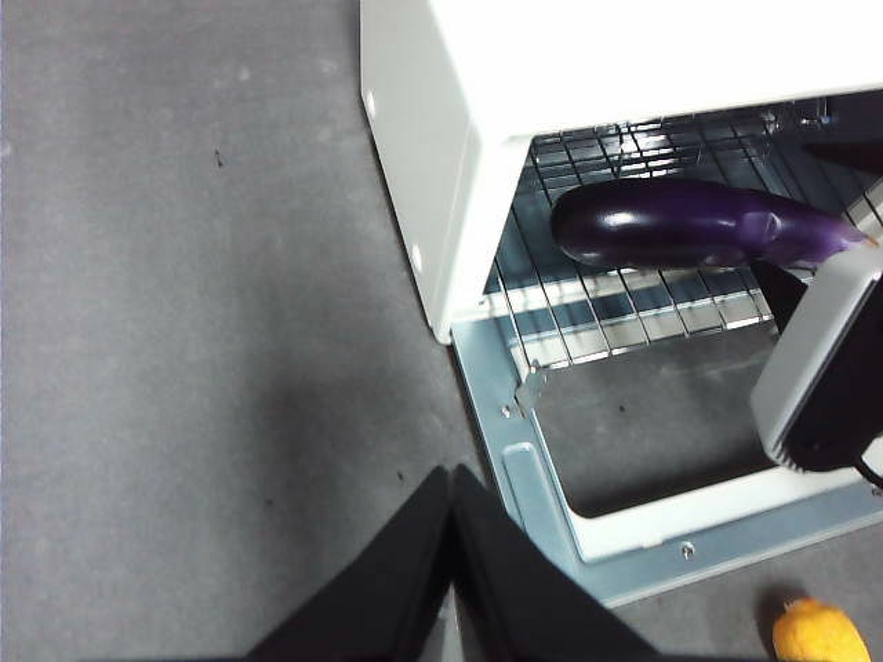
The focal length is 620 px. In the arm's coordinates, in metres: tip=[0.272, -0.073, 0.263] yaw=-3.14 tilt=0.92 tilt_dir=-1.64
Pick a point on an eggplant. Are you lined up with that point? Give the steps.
Eggplant: at (642, 224)
Where the gripper would land, going straight down: (414, 634)
Offset right in the image ≈ 0.100 m
Offset up in the image ≈ 0.163 m
Image right, in the arm's axes = (cos(yaw), sin(yaw)) = (cos(-3.14), sin(-3.14)) = (-1.000, -0.002)
Image up, in the arm's axes = (-sin(yaw), cos(yaw)) = (0.002, -1.000)
Move = offset right × image right + offset up × image up = 0.100 × (-1.000, -0.002) + 0.163 × (0.002, -1.000) = (-0.100, -0.163) m
Target = tip + move = (0.272, -0.073) + (-0.100, -0.163) = (0.172, -0.236) m
Distance to move = √((-0.100)² + (-0.163)²) = 0.191 m
Lined up (within 0.02 m)? 0.191 ≥ 0.02, so no
